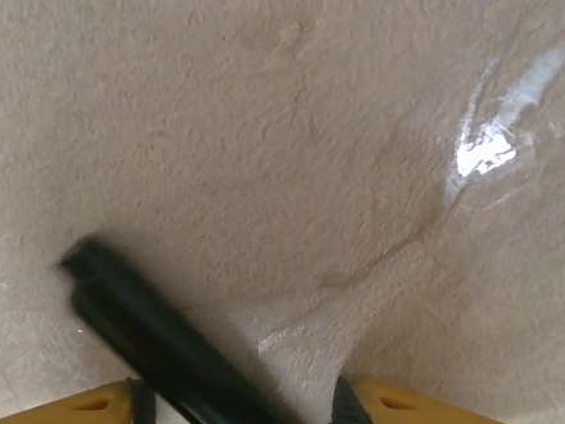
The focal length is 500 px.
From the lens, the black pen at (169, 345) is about 8 cm away.
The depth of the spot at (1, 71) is 7 cm.
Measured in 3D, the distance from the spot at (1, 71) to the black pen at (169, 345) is 5 cm.
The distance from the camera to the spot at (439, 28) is 6 cm.
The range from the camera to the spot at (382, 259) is 8 cm.
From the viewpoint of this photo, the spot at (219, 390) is 9 cm away.
